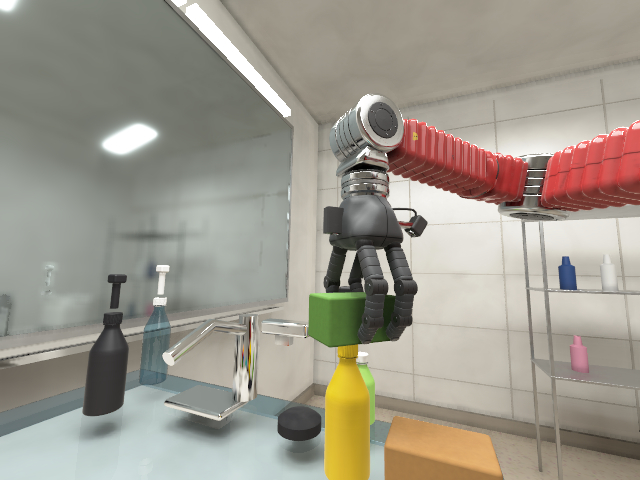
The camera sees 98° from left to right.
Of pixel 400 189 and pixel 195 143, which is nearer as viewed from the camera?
pixel 195 143

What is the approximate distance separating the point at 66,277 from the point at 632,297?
304.5 centimetres

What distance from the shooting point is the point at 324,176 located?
288.7cm

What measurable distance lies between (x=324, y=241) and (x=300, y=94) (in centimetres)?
136.1

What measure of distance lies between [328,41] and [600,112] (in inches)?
81.11

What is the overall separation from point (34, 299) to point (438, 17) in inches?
92.46

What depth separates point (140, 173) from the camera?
1.035m

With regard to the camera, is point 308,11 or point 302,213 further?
point 302,213

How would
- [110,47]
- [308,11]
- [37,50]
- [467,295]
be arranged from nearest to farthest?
[37,50] < [110,47] < [308,11] < [467,295]

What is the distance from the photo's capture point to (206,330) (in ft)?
1.717

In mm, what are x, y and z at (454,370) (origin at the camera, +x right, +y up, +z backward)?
(1071, -1039, -2231)

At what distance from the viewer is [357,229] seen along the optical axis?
0.985 ft

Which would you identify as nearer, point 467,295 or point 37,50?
point 37,50

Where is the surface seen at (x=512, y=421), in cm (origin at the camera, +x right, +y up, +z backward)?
(139.2, -131.3, -202.6)

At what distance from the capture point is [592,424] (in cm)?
188.2

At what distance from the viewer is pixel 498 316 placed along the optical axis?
216.0cm

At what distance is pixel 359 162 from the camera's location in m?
0.318

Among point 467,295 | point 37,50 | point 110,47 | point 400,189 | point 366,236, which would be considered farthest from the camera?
point 400,189

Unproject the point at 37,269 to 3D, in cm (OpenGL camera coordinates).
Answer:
(-76.8, -8.0, -76.1)

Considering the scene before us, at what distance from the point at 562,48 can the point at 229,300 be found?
274.2cm

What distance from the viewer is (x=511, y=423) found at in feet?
6.650

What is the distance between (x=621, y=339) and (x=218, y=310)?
2586 mm

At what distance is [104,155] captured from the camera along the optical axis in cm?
92.4
